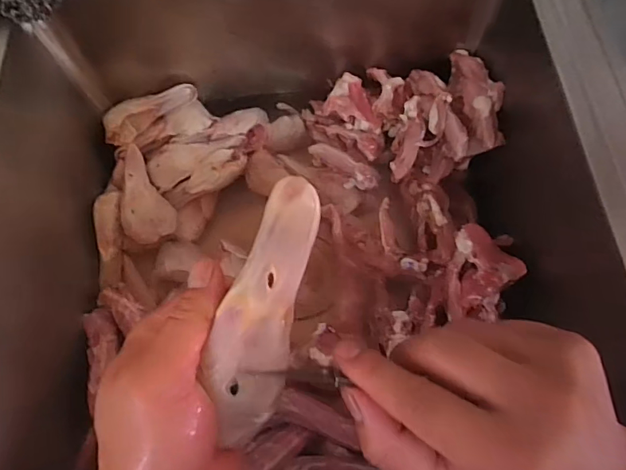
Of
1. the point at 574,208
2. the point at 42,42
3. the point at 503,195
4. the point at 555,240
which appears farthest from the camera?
the point at 503,195

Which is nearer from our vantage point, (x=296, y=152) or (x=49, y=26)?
(x=49, y=26)

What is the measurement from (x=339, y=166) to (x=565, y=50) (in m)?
0.274

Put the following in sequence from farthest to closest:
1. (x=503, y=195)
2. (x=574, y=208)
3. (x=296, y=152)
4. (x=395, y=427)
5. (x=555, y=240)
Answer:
(x=296, y=152) → (x=503, y=195) → (x=555, y=240) → (x=574, y=208) → (x=395, y=427)

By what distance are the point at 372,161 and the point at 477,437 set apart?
467mm

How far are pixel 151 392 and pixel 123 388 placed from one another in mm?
15

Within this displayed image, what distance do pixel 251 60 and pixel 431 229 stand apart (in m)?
0.346

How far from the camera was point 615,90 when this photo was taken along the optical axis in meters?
0.385

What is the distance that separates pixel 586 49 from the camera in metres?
0.405

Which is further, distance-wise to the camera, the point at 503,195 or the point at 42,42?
the point at 503,195

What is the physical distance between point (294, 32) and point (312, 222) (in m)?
0.498

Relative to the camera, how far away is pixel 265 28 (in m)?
0.631

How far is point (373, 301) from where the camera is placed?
1.783 feet

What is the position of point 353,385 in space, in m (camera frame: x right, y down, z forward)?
(0.019, 0.069, 0.211)

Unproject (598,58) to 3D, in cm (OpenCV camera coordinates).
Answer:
(24.7, -15.3, 39.9)

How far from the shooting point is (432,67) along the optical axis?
0.608 m

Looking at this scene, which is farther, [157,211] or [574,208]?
[157,211]

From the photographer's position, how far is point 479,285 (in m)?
0.454

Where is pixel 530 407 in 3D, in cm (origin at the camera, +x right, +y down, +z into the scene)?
(8.3, 6.6, 17.5)

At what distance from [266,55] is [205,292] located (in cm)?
50.5

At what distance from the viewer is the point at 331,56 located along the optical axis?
623mm

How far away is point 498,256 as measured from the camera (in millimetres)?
474

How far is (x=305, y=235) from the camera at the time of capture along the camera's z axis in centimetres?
20.9
